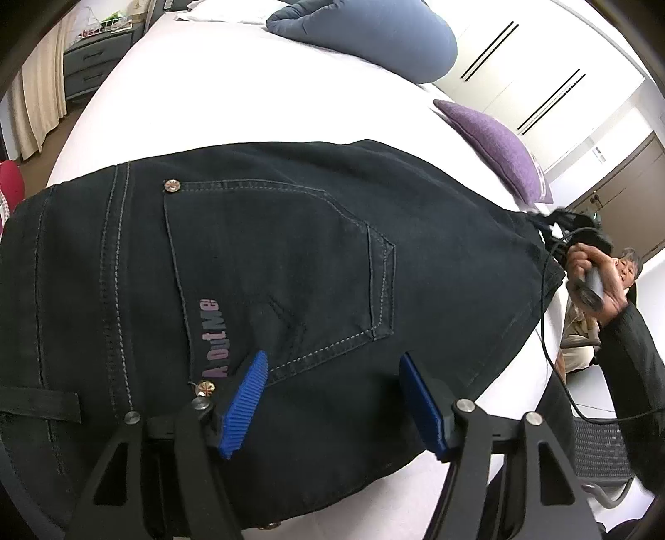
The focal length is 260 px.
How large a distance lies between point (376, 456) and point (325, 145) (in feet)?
0.76

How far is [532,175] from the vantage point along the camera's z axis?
0.53 meters

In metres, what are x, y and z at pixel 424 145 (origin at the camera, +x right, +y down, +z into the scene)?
(0.176, -0.265, 0.410)

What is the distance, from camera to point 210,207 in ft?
0.45

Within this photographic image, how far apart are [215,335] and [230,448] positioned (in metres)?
0.06

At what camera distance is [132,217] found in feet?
0.34

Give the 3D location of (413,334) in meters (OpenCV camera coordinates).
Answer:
(0.054, 0.033, 0.162)

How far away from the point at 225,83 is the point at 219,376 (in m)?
0.39

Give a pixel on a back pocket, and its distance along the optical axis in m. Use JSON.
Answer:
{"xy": [282, 266], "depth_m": 0.141}

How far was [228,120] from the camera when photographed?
0.22 metres

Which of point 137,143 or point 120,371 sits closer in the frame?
point 120,371

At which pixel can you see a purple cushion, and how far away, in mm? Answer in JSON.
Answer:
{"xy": [498, 150], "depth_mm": 541}

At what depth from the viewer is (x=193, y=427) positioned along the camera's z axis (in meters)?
0.06

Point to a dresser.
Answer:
[96,62]

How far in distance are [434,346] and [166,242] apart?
178 millimetres

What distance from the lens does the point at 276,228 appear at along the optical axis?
0.490 ft

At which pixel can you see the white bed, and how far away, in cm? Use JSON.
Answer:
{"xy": [207, 91], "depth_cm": 23.9}

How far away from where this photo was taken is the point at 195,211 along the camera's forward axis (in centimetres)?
12.9

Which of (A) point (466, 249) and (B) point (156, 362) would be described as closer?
(B) point (156, 362)

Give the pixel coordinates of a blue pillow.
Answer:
(374, 33)

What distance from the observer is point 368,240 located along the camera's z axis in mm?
176

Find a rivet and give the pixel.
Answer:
[206,388]

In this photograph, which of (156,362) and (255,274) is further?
(255,274)
